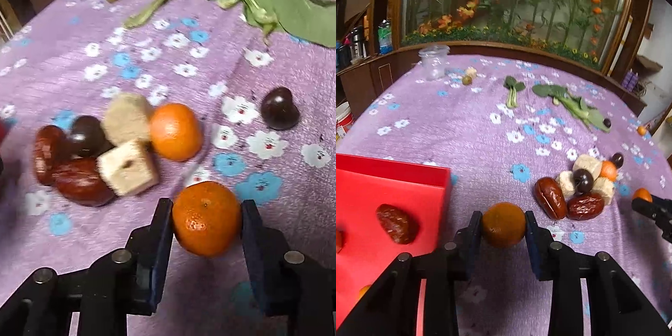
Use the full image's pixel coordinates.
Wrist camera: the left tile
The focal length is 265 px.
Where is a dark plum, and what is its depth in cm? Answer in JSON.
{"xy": [88, 133], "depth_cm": 15.8}
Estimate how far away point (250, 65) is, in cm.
21.9
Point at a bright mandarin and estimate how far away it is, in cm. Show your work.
Location: (207, 218)
Edges: (173, 220), (241, 218)
Apparent size = √((241 - 173)² + (220 - 218)²) = 68 px
Actual size ≈ 2.8 cm
Depth = focal length · actual size / apparent size = 265 · 2.8 / 68 = 10.9 cm
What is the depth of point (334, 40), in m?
0.230
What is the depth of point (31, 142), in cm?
21.2
